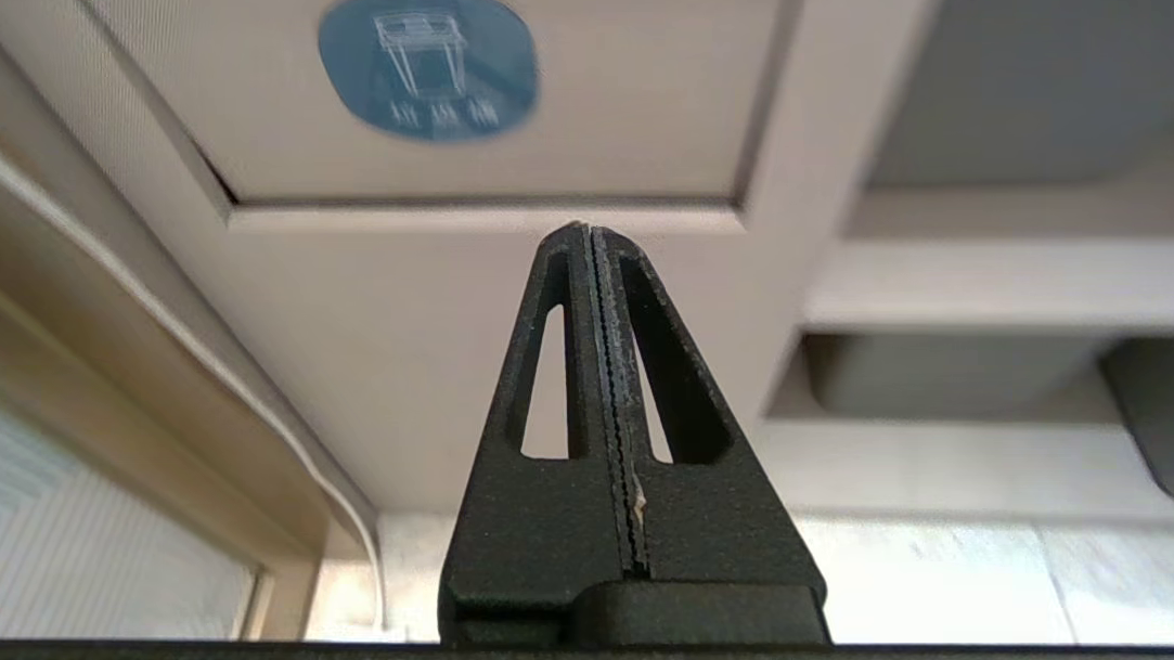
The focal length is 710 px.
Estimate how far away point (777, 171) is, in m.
0.372
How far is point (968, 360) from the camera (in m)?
0.731
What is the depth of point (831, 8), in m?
0.293
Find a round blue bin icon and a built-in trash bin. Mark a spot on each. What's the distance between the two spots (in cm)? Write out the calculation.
Round blue bin icon: at (427, 54), depth ≈ 33.0 cm
Built-in trash bin: at (1160, 371), depth ≈ 77.5 cm
Offset across the image ≈ 78.3 cm
Depth offset = 77.5 - 33.0 = 44.5 cm
Distance = √(offset across the image² + depth offset²) = √(78.3² + 44.5²) = 90.1 cm
